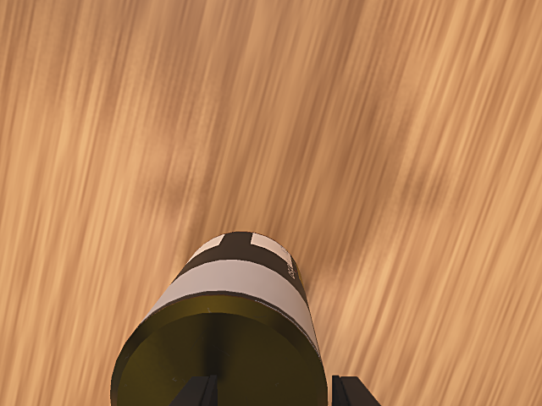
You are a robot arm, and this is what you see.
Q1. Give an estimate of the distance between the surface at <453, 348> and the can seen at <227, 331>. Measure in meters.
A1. 0.182 m

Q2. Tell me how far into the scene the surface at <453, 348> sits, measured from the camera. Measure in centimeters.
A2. 23.6 cm

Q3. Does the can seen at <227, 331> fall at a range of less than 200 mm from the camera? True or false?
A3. true

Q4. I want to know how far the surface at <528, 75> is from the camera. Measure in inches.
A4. 8.4 in

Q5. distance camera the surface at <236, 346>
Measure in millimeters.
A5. 119 mm

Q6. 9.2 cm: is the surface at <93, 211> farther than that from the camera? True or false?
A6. true

